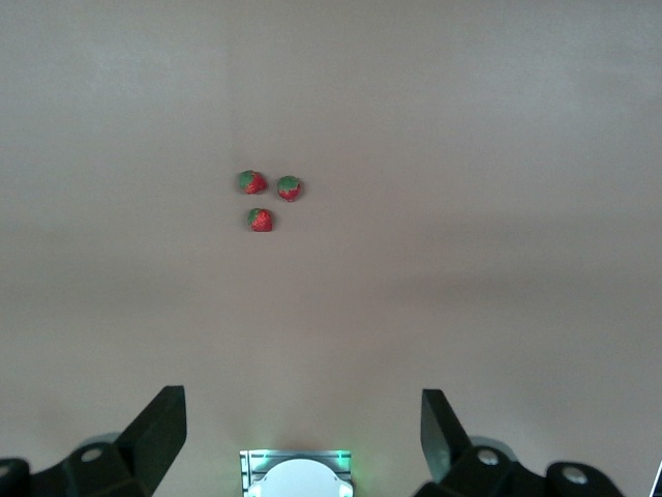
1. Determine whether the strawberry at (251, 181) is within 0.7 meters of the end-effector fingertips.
Yes.
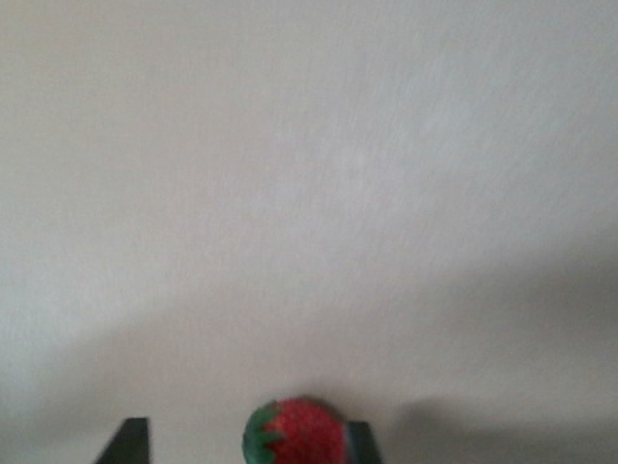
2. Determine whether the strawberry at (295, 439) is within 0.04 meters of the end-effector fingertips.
Yes.
